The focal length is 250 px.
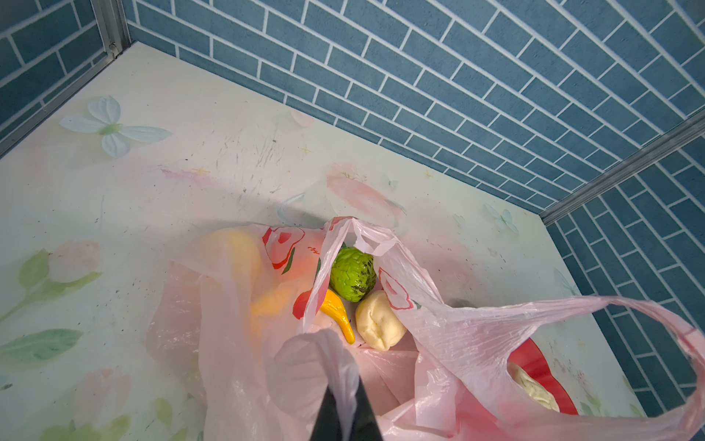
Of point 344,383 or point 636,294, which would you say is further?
point 636,294

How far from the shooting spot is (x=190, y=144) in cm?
39.2

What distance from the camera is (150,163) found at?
1.141 ft

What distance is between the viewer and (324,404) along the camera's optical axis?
7.7 centimetres

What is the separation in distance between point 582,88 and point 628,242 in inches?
15.49

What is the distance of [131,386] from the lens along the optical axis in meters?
0.228

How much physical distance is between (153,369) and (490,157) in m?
0.811

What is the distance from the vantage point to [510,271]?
580mm

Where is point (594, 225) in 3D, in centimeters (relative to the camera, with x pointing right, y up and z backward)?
(72.7, 4.3, -71.3)

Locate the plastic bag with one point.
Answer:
[476,343]

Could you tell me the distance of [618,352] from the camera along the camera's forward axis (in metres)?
0.613

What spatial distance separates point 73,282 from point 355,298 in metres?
0.296

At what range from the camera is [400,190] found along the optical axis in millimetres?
558

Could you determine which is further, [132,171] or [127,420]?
[132,171]

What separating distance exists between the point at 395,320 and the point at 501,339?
0.111 metres

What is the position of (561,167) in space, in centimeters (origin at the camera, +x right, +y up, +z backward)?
(62.8, 19.9, -71.0)

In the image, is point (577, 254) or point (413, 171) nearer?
point (413, 171)

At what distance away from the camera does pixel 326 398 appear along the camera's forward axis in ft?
0.261
